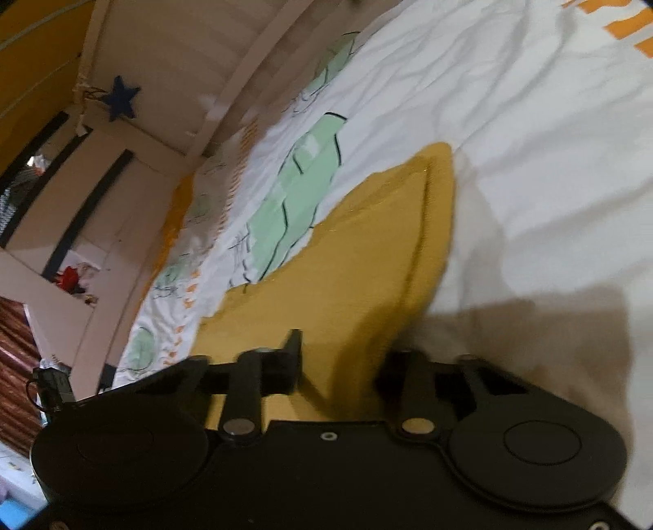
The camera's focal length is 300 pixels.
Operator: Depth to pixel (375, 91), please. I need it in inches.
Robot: Approximately 11.0 inches
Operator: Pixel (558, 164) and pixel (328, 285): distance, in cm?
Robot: Approximately 12.1 centimetres
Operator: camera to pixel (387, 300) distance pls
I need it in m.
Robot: Approximately 0.121 metres
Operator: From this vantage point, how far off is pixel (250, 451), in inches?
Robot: Approximately 2.0 inches
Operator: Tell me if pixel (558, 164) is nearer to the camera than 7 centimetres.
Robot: No
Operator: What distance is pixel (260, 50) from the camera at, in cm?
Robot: Approximately 82.4 centimetres
